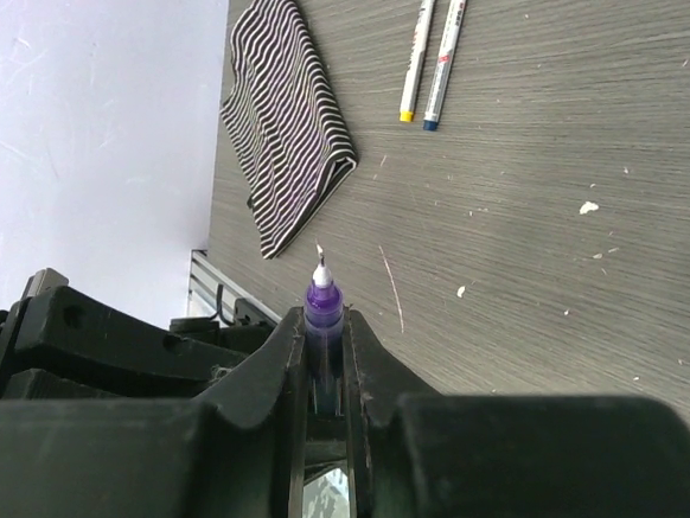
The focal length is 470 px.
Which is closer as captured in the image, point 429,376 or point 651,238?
point 651,238

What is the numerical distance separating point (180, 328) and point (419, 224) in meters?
0.279

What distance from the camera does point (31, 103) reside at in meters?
0.617

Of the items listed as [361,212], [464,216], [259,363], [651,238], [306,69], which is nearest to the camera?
[259,363]

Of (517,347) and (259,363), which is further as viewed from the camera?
(517,347)

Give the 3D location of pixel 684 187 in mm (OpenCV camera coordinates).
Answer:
(168, -35, 233)

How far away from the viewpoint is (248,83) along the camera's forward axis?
595 millimetres

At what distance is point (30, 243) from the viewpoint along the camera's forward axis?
26.07 inches

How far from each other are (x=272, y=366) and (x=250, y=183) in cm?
53.0

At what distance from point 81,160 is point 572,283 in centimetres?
67.5

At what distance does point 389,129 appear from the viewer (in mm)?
404

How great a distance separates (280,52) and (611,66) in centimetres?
36.9

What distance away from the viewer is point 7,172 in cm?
62.3

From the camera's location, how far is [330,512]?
1.595 feet

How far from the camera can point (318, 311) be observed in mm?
113

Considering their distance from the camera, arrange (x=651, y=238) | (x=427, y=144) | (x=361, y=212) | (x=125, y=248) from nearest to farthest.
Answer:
(x=651, y=238) < (x=427, y=144) < (x=361, y=212) < (x=125, y=248)

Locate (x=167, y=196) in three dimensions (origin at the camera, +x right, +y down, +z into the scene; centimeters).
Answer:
(-29.3, -10.4, 75.9)

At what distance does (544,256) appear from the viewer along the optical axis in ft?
0.960

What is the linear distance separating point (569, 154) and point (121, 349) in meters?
0.260

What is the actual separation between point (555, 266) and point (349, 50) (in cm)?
28.9

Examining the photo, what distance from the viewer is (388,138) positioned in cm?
40.5

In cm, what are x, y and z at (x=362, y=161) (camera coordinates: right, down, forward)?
(1.6, -9.0, 43.4)

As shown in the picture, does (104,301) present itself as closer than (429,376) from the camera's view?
No
